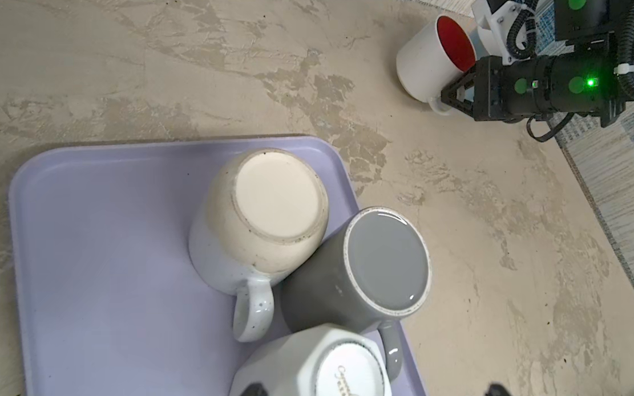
Verify: the spot at (548, 84) has smaller depth from the camera than the spot at (20, 364). (Y/N)
=> N.
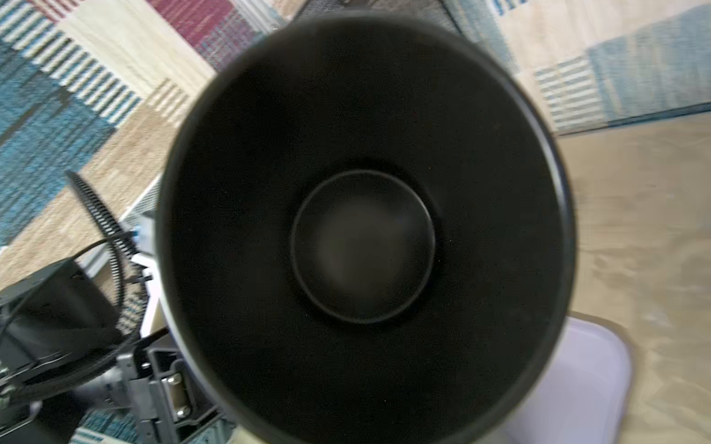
Verify: the spot at (530, 24) has smaller depth from the camera than the spot at (668, 346). (Y/N)
=> N.
